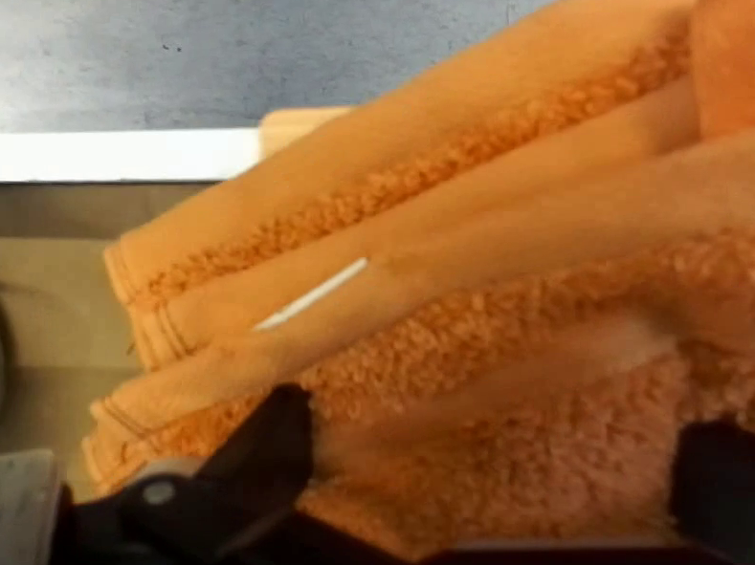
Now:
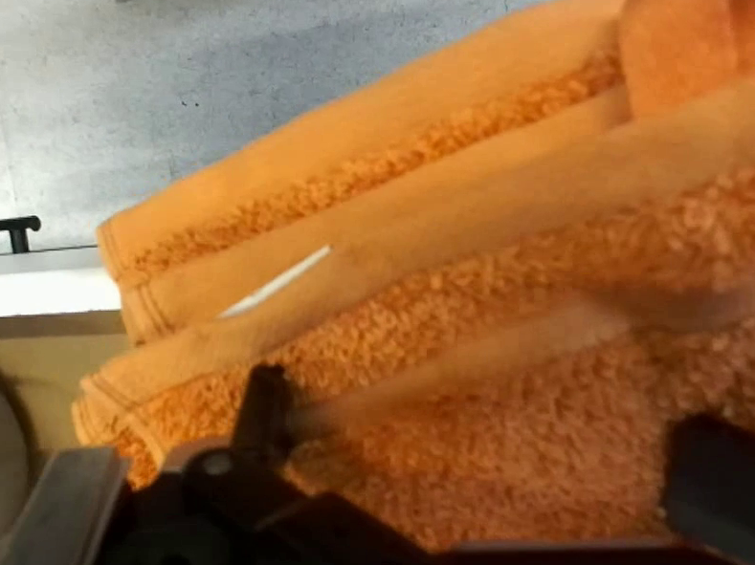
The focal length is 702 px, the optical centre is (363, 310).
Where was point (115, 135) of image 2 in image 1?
[88, 73]
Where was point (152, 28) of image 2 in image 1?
out of view
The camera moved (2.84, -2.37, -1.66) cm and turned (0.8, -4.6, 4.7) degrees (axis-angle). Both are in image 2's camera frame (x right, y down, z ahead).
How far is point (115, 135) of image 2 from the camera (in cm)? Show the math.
Same point in image 1: (88, 73)
Lens distortion: small
Corrected for the turn = (88, 73) rotated by (-0.8, 4.6, -4.7) degrees = (135, 111)
Parallax in y = 111 - 135 = -24 px
Pixels from centre = 111 - 310 = -199 px
Depth = (focal length * move down - pixels from centre * move ahead) / parallax = (702 * (-2.37) - (-199) * (-1.66)) / (-24) = (-1663.74 - 330.34) / (-24) = -1994.08 / (-24) = 83.1 cm
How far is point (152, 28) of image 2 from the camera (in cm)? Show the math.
Same point in image 1: out of view, so can't triangulate
Depth: about 78.2 cm
